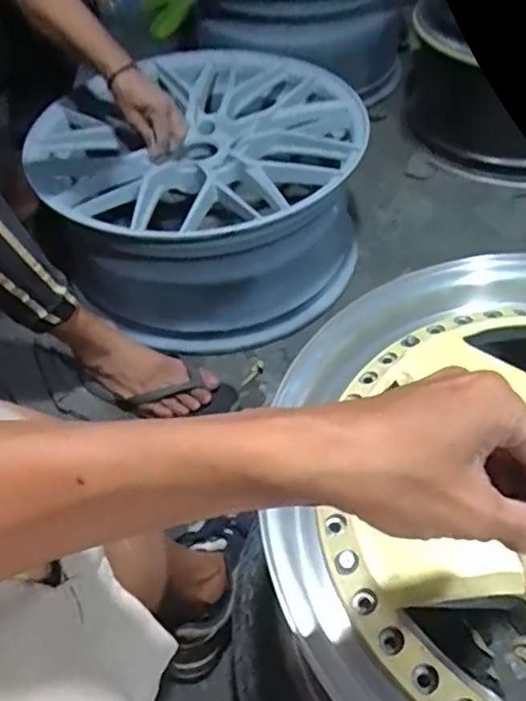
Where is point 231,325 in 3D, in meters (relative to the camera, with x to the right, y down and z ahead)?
(-0.052, -0.040, 0.989)

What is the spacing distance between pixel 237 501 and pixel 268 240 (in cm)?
68.2

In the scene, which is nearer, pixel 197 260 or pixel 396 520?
pixel 396 520

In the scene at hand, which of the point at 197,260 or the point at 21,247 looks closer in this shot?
the point at 21,247

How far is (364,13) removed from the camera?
1329 mm

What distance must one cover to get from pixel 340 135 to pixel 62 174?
467mm

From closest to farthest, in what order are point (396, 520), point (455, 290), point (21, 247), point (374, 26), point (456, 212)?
point (396, 520)
point (455, 290)
point (21, 247)
point (456, 212)
point (374, 26)

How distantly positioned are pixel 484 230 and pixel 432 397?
1.006m

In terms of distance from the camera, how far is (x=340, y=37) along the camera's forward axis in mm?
1359

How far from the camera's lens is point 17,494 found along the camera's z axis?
0.733ft

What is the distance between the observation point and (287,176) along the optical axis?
91.0 centimetres

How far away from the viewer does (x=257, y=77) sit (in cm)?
107.9

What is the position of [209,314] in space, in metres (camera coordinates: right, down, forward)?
(-0.087, -0.058, 0.977)

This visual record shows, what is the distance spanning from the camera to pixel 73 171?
1.026 metres

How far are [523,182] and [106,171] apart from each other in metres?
0.840

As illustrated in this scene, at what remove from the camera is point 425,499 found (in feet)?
0.755

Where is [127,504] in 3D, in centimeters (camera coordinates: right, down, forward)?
(-5.2, 6.0, 22.8)

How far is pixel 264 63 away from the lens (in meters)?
1.116

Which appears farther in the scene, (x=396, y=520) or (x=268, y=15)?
(x=268, y=15)

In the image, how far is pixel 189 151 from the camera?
1.015 metres

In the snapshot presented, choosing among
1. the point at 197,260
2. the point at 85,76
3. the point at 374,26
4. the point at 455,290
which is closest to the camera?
the point at 455,290

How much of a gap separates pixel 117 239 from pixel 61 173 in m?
0.239

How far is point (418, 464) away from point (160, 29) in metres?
1.881
